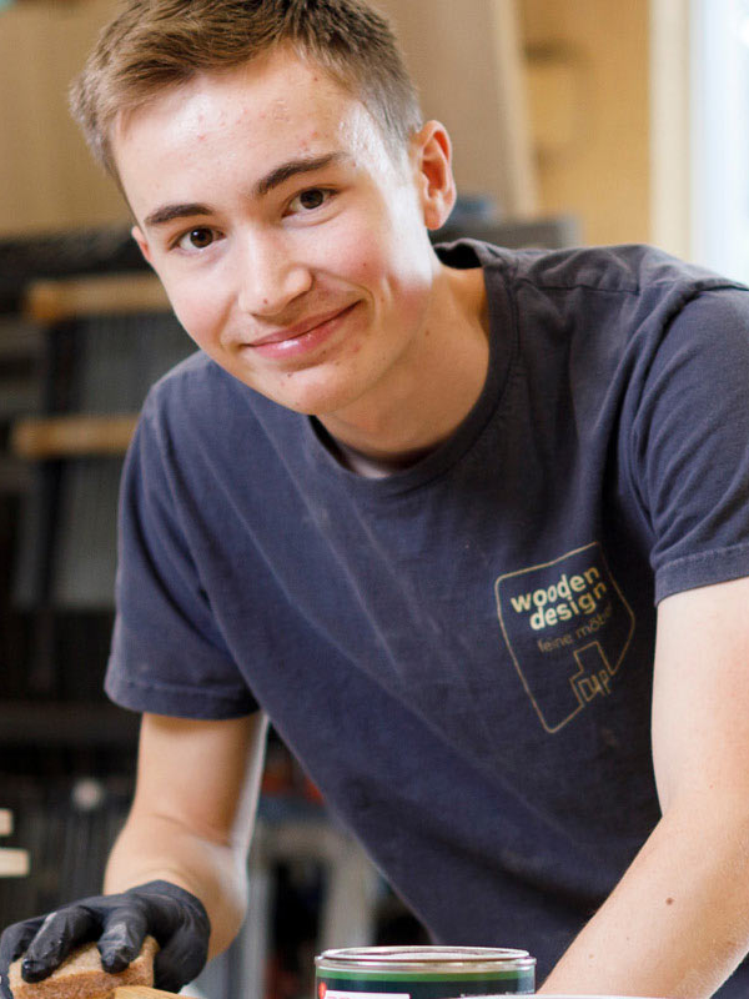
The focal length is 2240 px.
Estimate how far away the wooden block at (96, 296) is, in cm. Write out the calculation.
Endpoints: (24, 307), (165, 291)
Actual span ≈ 30.0 cm
Span in pixels = √((165 − 24)² + (307 − 291)²) = 142 px
Distance = focal length × actual span / span in pixels = 2240 × 30.0 / 142 = 473.2 cm
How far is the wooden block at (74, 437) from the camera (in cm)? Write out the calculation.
Endpoints: (11, 439), (133, 433)
Actual span ≈ 25.6 cm
Span in pixels = √((133 − 11)² + (439 − 433)²) = 122 px
Distance = focal length × actual span / span in pixels = 2240 × 25.6 / 122 = 470.0 cm
